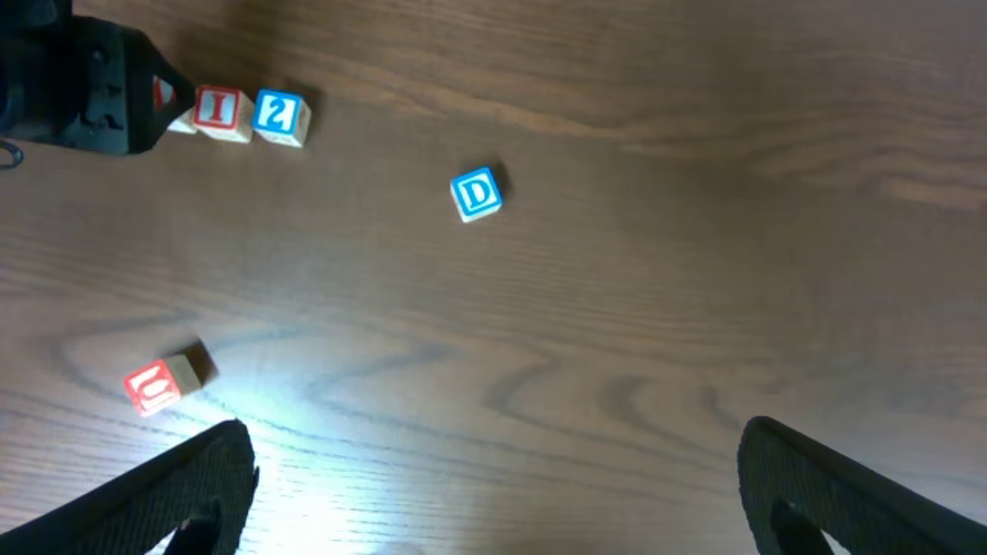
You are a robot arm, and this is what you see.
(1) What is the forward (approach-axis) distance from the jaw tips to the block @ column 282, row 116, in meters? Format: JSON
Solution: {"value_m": 0.294}
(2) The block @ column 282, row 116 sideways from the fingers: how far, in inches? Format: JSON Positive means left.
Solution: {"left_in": 5.8}
